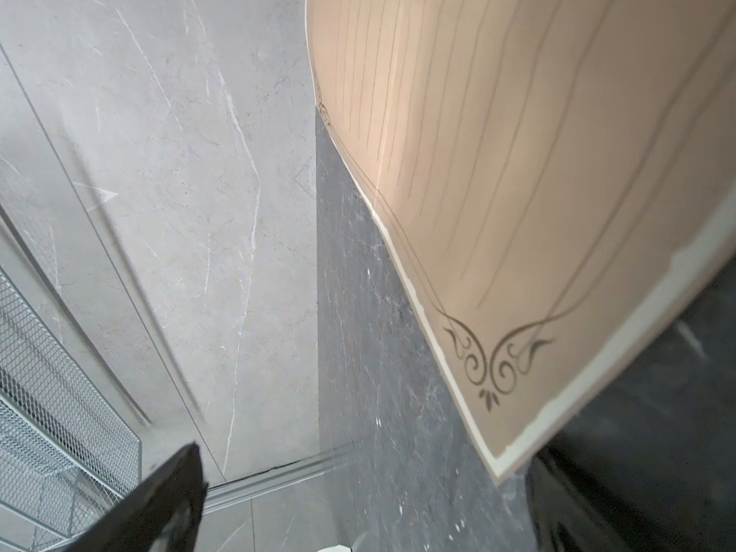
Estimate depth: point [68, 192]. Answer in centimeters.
32.0
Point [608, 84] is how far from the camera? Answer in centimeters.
6.3
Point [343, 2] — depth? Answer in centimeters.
17.6
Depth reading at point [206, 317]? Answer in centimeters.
47.4
